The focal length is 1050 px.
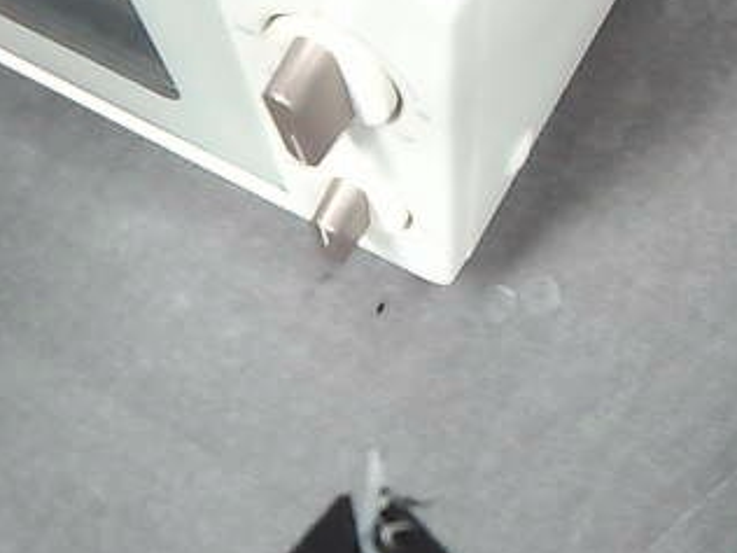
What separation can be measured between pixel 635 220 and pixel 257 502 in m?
0.174

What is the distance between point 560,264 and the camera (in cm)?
39.1

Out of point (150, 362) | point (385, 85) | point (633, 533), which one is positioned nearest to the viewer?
point (385, 85)

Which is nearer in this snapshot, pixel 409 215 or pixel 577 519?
pixel 409 215

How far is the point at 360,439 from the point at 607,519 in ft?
0.297

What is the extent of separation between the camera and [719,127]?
40.4 cm

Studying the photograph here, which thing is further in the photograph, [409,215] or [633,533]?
[633,533]

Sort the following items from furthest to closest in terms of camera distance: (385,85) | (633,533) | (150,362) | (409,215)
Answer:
(150,362), (633,533), (409,215), (385,85)

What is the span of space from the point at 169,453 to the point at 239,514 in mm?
34

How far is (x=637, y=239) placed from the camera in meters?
0.392

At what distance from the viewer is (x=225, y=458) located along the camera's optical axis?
0.376 meters

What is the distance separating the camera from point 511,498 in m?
0.365

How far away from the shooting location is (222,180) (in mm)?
411

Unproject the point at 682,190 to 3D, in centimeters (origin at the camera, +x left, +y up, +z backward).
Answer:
(-11.8, 3.2, -39.7)

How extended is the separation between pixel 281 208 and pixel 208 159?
0.041 meters

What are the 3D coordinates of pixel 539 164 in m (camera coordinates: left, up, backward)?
(-0.066, 0.043, -0.404)

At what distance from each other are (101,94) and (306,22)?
0.161 metres

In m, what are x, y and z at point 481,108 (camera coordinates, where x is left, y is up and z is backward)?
(-0.028, 0.041, -0.260)

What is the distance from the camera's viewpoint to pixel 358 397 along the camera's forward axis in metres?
0.380

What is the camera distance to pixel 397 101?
248 mm

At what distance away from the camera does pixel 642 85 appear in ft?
1.349

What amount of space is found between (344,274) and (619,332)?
0.340 ft
